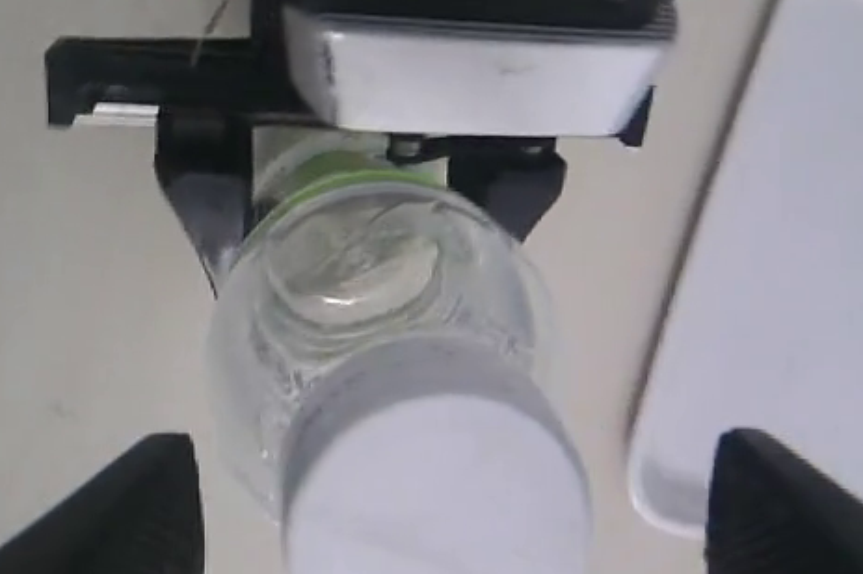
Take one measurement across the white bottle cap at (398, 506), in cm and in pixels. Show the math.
True size ≈ 4.1 cm
Endpoints: (285, 506), (588, 506)
Apparent size = 588 - 285 = 303 px
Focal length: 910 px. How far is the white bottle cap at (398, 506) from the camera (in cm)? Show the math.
Depth = focal length · true size / apparent size = 910 · 4.1 / 303 = 12.3 cm
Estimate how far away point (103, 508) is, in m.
0.10
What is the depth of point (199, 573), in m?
0.12
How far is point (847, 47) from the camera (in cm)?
40.9
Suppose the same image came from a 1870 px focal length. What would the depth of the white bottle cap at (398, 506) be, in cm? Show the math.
Depth = focal length · true size / apparent size = 1870 · 4.1 / 303 = 25.3 cm
